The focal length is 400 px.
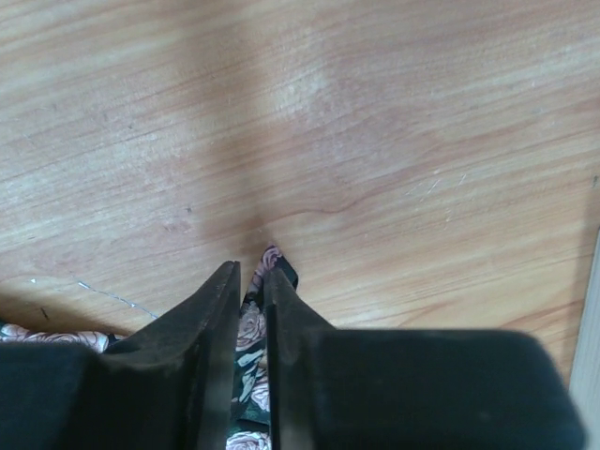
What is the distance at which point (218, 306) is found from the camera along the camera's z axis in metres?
0.099

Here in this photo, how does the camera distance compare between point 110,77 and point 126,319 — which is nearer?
point 110,77

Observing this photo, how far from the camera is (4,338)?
0.145 metres

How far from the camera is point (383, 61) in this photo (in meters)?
0.130

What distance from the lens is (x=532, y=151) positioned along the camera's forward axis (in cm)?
15.2

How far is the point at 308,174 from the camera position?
0.145m

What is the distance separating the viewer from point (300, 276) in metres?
0.165

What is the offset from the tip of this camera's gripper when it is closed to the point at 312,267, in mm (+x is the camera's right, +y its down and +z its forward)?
(23, 0, 16)

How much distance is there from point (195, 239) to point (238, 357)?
5.6 centimetres

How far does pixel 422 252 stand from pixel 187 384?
127 millimetres

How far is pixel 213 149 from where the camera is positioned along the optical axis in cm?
13.6

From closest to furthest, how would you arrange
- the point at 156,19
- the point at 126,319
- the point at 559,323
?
the point at 156,19 < the point at 126,319 < the point at 559,323

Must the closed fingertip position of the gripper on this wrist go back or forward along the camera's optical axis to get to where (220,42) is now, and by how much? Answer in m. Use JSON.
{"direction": "back", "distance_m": 0.027}

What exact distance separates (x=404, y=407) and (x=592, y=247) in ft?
0.606

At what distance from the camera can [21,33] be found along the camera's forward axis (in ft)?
0.368

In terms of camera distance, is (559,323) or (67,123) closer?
(67,123)

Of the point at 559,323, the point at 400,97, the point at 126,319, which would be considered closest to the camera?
the point at 400,97

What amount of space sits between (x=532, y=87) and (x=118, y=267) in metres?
0.163

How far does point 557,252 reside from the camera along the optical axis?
0.576ft

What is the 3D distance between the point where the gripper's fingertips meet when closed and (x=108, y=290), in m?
0.061

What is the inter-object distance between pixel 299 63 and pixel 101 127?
68mm

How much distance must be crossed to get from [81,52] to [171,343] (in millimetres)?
96

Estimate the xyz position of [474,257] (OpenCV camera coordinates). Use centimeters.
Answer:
(7.2, 1.3, 17.2)

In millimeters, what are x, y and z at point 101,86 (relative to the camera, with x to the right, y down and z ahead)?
(-63, -44, 122)

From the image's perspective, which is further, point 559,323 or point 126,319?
point 559,323

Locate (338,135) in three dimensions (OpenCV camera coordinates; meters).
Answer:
(0.013, -0.031, 0.140)

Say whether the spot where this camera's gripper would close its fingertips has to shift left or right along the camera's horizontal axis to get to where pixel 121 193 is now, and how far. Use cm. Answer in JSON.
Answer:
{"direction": "left", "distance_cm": 4.6}
